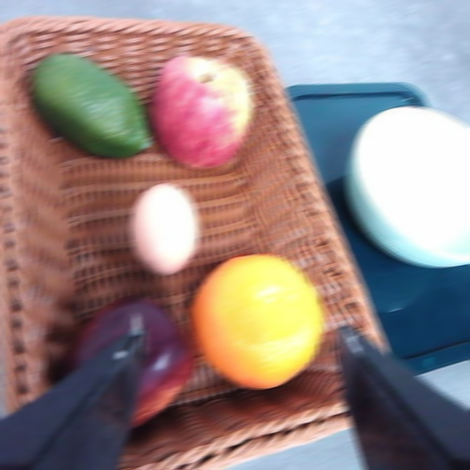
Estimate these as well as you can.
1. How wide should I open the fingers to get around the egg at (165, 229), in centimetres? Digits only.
4.2
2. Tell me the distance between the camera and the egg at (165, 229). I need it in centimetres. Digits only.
27.3
